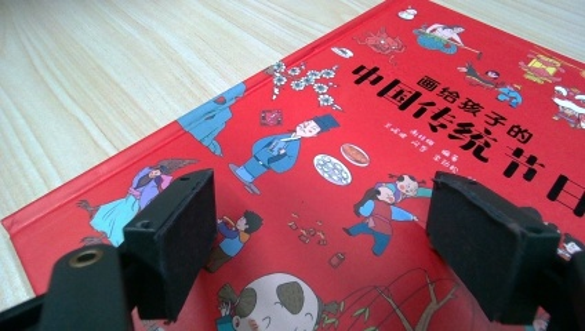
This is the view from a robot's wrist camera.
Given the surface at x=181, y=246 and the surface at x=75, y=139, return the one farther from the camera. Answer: surface at x=75, y=139
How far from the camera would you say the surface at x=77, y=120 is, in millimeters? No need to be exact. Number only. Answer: 146
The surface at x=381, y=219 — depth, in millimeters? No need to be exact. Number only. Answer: 106
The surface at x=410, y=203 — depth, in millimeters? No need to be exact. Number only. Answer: 109
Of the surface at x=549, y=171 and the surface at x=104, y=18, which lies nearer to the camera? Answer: surface at x=549, y=171
